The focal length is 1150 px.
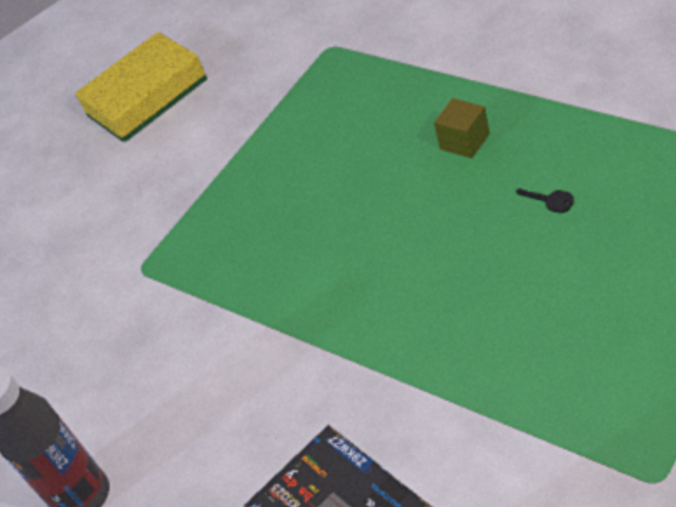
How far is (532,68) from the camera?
101.9 cm

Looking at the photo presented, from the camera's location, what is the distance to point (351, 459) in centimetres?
57.4

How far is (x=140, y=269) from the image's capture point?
0.974 metres

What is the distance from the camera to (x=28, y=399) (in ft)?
2.458

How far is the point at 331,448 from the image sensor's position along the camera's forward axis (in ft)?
1.906

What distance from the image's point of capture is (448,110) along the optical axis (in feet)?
3.153

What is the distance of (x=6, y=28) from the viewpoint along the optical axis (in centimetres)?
179.5

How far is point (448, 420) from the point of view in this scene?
2.639ft
